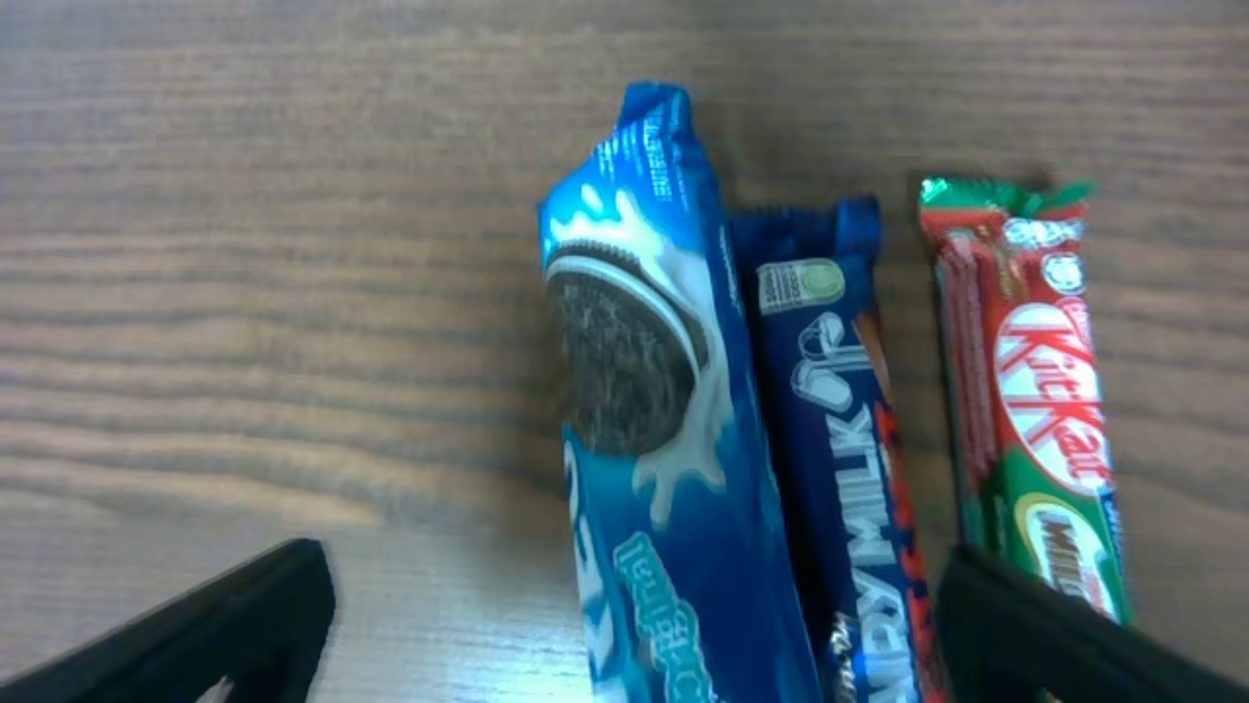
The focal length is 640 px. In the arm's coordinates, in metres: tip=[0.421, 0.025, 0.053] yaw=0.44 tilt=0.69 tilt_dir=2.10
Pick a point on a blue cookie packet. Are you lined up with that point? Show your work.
Blue cookie packet: at (695, 637)
Spot straight below the gripper: (633, 563)
Error right in the image ~ 0.011 m
Error up in the image ~ -0.013 m
Image right, in the arm's axes = (cos(yaw), sin(yaw)) = (cos(0.44), sin(0.44)) = (0.905, 0.426)
Image up, in the arm's axes = (-sin(yaw), cos(yaw)) = (-0.426, 0.905)
Move = error right * image right + error up * image up = 0.011 * (0.905, 0.426) + (-0.013) * (-0.426, 0.905) = (0.015, -0.007) m
Target = tip + move = (0.421, 0.025) + (0.015, -0.007) = (0.436, 0.018) m
Length of the move = sqrt(0.015**2 + (-0.007)**2) = 0.017 m
Lined up (within 0.02 m)? 0.017 < 0.02, so yes
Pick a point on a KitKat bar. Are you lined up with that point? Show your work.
KitKat bar: at (1004, 233)
Spot straight below the gripper: (633, 563)
Error right in the image ~ 0.085 m
Error up in the image ~ 0.073 m
Image right, in the arm's axes = (cos(yaw), sin(yaw)) = (cos(0.44), sin(0.44)) = (0.905, 0.426)
Image up, in the arm's axes = (-sin(yaw), cos(yaw)) = (-0.426, 0.905)
Move = error right * image right + error up * image up = 0.085 * (0.905, 0.426) + 0.073 * (-0.426, 0.905) = (0.046, 0.102) m
Target = tip + move = (0.421, 0.025) + (0.046, 0.102) = (0.467, 0.127) m
Length of the move = sqrt(0.046**2 + 0.102**2) = 0.112 m
Lined up (within 0.02 m)? 0.112 >= 0.02, so no
